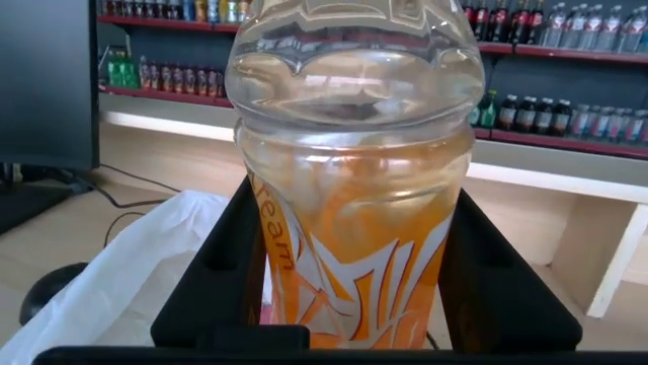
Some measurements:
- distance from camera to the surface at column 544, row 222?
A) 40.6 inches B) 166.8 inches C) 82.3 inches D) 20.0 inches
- D
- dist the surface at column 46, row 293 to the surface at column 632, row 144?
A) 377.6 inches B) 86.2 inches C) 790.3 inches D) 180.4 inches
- B
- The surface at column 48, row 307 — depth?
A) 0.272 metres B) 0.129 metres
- A
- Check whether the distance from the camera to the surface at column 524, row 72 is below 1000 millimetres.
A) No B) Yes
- A
